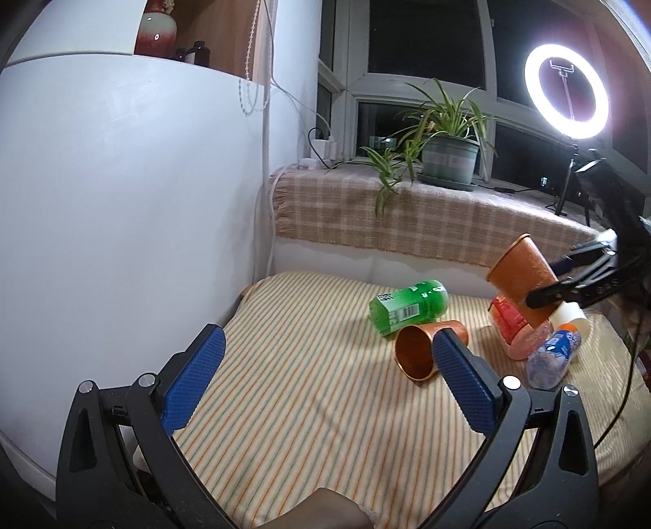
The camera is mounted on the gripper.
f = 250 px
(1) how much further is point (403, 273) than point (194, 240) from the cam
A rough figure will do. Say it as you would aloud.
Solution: Seventeen centimetres
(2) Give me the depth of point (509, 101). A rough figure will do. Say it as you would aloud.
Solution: Seventy-eight centimetres
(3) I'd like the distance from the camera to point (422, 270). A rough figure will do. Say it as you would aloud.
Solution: Forty-eight centimetres
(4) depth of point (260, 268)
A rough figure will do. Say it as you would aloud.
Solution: Fifty-four centimetres
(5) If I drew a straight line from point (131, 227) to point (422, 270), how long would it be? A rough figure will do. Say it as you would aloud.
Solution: Fifty centimetres
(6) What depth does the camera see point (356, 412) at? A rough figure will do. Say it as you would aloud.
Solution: Twenty-four centimetres
